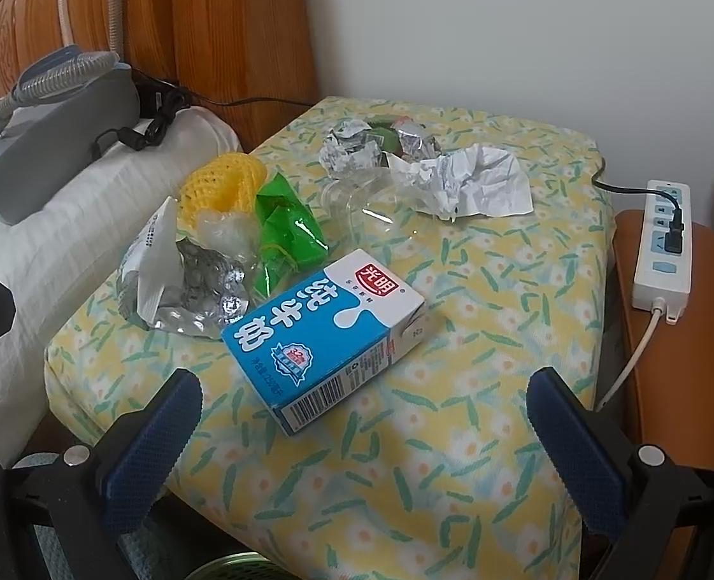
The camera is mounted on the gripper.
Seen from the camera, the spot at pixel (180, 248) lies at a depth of 26.5 centimeters.
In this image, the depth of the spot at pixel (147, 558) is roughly 25.7 centimeters.
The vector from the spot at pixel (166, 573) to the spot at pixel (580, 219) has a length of 52.2 centimeters.
